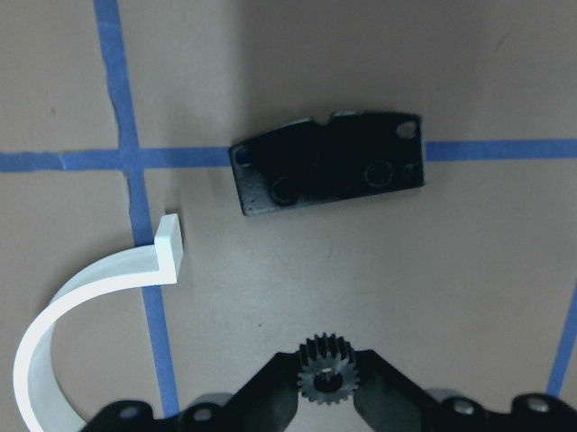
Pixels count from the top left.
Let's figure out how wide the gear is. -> About 0.018 m, judging by the image.
